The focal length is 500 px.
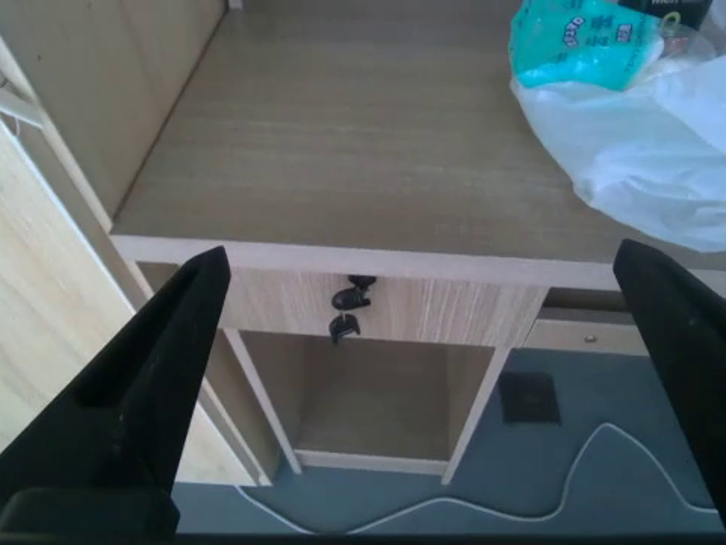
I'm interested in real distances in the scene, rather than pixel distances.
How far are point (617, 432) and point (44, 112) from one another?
1009 millimetres

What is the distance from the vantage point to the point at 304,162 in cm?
38.1

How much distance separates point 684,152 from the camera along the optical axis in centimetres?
28.0

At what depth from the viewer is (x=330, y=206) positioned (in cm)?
35.3

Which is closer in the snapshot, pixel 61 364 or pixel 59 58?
pixel 59 58

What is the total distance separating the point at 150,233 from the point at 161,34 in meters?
0.172

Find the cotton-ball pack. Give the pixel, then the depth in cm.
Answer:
(578,44), 35.1 cm

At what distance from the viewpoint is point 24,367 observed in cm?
50.8

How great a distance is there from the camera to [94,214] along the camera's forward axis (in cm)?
33.7

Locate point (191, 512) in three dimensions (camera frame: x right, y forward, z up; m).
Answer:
(-0.298, 0.855, -0.419)

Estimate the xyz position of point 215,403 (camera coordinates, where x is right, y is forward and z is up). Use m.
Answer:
(-0.173, 0.585, -0.156)

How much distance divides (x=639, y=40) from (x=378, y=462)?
686 millimetres

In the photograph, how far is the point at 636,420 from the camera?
93.9cm

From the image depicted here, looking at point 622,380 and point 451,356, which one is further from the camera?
point 622,380

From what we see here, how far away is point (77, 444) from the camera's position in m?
0.074

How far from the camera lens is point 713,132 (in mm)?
268

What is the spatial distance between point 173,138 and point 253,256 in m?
0.136

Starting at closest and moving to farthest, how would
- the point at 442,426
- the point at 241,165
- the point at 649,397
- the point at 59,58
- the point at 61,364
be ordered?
the point at 59,58
the point at 241,165
the point at 61,364
the point at 442,426
the point at 649,397
